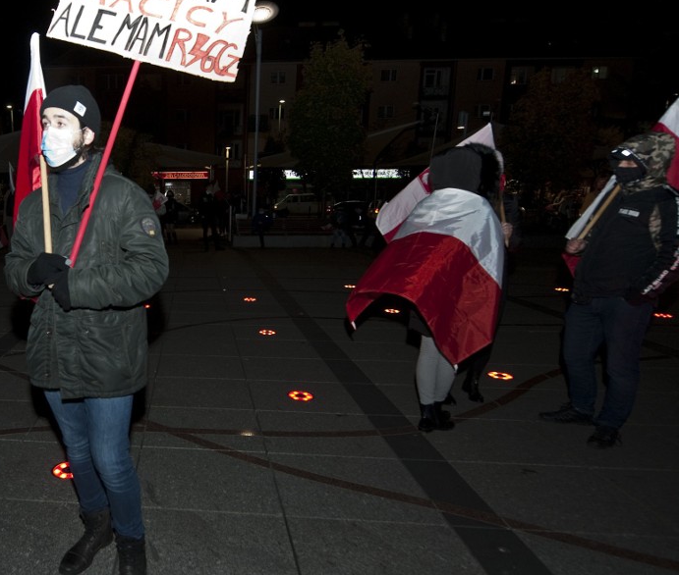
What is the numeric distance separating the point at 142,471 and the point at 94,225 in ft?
6.05

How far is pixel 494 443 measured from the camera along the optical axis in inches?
169

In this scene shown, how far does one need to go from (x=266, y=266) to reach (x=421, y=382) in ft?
31.6

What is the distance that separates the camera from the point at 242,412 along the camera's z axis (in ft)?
15.3

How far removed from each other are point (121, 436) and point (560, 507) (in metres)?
2.42

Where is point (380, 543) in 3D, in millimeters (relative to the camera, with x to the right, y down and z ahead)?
(206, 1279, 3019)

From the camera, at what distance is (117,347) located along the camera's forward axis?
245 centimetres

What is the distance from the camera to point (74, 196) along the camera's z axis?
2.59m

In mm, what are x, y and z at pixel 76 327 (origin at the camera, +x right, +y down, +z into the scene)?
(-1075, 162, 2442)

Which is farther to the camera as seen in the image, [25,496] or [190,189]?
[190,189]

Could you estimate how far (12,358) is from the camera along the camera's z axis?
5883mm

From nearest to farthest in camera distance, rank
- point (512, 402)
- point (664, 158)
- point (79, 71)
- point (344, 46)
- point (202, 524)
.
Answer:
point (202, 524), point (664, 158), point (512, 402), point (344, 46), point (79, 71)

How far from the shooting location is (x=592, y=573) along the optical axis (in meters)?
2.84

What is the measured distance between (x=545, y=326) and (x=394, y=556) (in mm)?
5834

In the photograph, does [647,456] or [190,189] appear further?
[190,189]

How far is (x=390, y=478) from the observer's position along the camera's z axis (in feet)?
12.1

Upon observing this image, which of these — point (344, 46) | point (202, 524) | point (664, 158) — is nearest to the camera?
point (202, 524)

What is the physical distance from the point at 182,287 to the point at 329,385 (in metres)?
5.61

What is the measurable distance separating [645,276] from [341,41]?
22.3 meters

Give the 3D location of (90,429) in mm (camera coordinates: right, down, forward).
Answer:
(-1040, 594, 2512)

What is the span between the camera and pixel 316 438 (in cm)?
425

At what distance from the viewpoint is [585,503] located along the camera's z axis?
3.47 metres

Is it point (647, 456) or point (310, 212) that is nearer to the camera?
point (647, 456)
